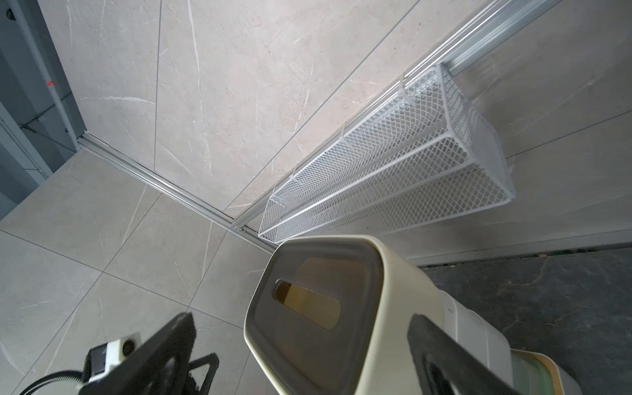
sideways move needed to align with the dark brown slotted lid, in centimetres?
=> Right: 1.2 cm.
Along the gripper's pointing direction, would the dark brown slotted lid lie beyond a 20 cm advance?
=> No.
